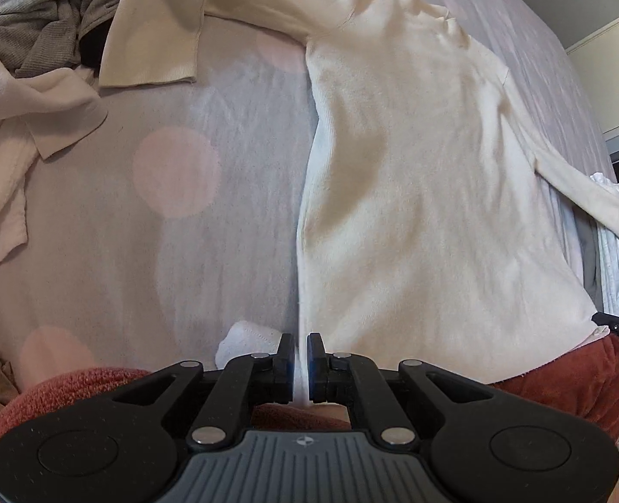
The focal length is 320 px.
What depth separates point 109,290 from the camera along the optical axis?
19.1 cm

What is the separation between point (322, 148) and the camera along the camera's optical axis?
0.27m

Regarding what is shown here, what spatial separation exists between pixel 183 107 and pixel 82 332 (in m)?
0.19

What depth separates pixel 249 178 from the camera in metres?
0.24

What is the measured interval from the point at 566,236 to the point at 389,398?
560mm

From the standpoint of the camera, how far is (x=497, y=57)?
0.44 m

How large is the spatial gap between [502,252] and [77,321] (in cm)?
43.2

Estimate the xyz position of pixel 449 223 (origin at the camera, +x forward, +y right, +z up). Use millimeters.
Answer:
(312, 145, 30)

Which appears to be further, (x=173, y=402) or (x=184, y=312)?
(x=184, y=312)

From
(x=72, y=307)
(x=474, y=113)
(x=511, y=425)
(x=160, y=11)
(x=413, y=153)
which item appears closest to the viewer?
(x=511, y=425)

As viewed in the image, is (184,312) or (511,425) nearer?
(511,425)

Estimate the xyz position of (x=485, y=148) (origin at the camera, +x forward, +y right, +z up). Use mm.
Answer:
(366, 233, 139)

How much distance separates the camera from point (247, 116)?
25.1cm

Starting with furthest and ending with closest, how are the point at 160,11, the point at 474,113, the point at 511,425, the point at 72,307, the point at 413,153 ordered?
the point at 474,113 > the point at 413,153 > the point at 160,11 > the point at 72,307 > the point at 511,425

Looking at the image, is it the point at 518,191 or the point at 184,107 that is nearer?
the point at 184,107

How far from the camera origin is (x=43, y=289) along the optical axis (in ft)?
0.56

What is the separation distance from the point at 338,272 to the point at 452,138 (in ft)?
0.76

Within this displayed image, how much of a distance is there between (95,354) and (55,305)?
0.151ft

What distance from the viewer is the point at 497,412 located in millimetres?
59

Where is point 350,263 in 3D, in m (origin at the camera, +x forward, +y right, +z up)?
(0.257, 0.033, -0.010)

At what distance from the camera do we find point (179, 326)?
20.6 centimetres

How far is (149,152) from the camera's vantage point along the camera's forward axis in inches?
8.54

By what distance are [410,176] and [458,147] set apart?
101mm
